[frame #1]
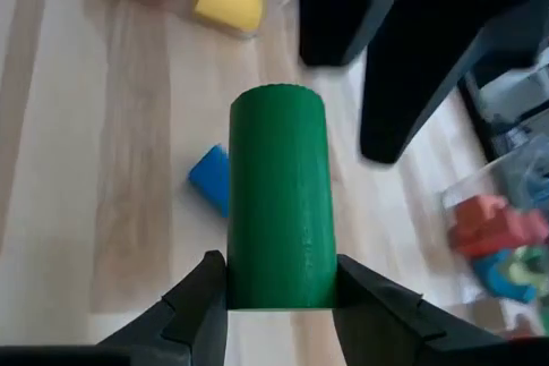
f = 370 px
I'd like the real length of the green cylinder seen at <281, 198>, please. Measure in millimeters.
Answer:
59 mm
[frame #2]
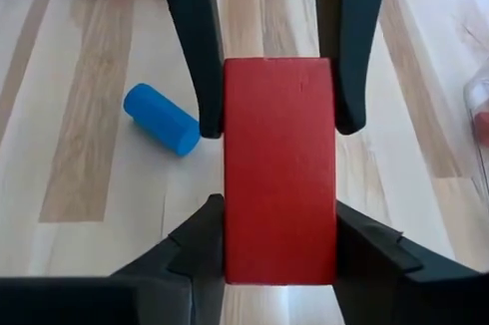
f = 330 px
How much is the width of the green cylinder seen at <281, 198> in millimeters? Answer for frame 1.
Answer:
26 mm
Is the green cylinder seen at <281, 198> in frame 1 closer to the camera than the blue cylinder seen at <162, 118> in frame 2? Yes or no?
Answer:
yes
